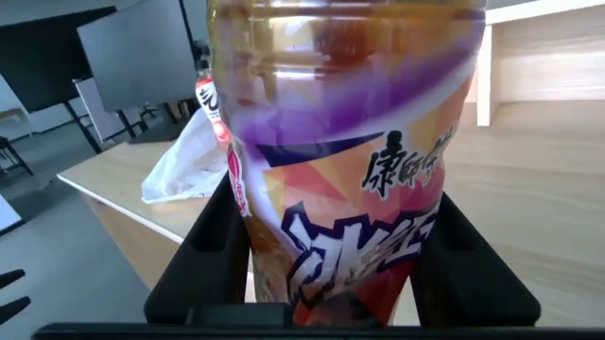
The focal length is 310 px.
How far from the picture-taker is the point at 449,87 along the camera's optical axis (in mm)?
63

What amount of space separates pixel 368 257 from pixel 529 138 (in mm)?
474

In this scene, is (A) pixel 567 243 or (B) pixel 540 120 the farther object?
(B) pixel 540 120

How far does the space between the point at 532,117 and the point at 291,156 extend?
1.808 ft

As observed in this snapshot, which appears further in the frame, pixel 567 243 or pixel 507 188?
pixel 507 188

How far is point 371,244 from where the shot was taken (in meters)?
0.08

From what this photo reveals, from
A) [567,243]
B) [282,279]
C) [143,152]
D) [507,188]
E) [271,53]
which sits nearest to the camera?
[271,53]

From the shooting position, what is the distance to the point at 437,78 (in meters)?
0.06

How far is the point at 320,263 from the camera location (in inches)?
3.08

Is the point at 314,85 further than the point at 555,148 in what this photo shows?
No

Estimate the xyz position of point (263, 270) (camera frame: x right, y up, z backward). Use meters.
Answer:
(-0.011, -0.031, -0.094)

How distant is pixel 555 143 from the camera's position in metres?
0.41

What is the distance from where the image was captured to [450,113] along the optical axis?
2.64 inches

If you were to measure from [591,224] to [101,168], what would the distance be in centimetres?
115.1

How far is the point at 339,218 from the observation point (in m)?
0.07

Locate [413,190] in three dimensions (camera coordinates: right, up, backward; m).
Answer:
(0.026, -0.005, -0.072)

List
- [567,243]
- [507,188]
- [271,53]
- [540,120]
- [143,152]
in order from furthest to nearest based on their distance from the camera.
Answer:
[143,152] → [540,120] → [507,188] → [567,243] → [271,53]

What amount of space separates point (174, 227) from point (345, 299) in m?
0.50

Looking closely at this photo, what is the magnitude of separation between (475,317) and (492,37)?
1.621 ft

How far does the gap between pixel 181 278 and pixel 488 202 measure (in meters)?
0.37

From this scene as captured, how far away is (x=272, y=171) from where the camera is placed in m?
0.07

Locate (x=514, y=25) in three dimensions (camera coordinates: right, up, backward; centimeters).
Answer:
(32.7, 21.9, -47.6)

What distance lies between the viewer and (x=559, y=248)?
0.926 feet
